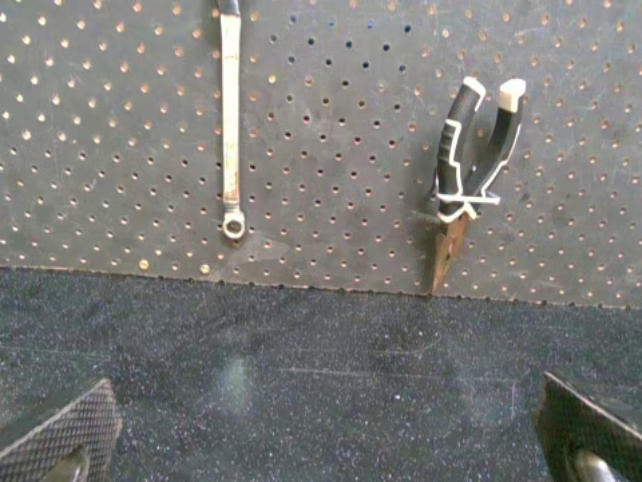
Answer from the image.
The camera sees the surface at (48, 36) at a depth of 11.6in.
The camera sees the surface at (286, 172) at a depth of 13.2in.
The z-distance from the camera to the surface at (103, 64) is 11.8in.
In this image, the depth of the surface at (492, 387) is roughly 11.8in.
